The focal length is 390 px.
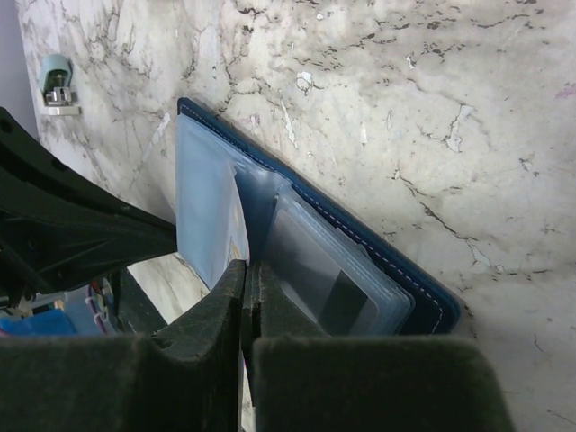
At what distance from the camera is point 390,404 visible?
0.030 meters

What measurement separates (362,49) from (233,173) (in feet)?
0.238

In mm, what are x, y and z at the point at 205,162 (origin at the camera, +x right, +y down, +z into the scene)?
(-38, -25, 179)

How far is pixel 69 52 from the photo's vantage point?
14.11 inches

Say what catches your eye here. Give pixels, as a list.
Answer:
- grey-clear plastic sleeve pages (203,199)

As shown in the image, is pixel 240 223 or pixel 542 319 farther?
pixel 240 223

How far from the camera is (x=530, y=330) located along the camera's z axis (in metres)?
0.100

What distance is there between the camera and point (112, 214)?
0.720ft

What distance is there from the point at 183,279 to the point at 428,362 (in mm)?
251

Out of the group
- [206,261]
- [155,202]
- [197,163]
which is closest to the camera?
[197,163]

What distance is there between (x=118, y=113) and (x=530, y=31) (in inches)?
10.95

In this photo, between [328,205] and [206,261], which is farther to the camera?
[206,261]

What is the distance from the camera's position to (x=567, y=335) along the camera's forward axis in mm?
94

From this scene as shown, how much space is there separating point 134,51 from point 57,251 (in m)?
0.133

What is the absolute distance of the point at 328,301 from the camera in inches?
5.58

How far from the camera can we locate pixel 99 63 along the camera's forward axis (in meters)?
0.300

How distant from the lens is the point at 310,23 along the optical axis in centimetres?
13.1

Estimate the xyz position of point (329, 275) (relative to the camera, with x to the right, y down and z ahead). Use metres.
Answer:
(0.015, 0.021, 0.139)
